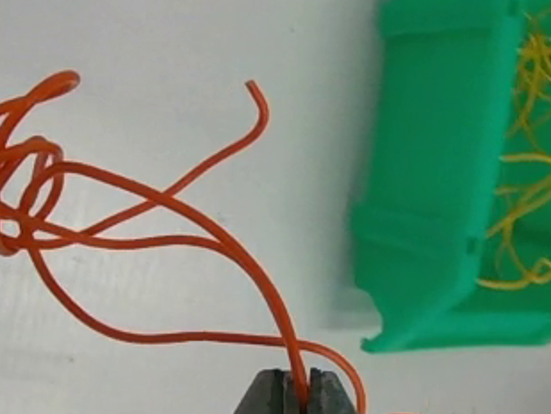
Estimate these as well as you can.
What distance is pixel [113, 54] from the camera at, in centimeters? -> 30.1
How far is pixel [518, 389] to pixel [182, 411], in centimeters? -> 21.9
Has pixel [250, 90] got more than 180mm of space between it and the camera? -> yes
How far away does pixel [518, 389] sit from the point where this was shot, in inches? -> 17.6
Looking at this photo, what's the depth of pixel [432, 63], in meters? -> 0.326
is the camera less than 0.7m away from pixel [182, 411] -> yes
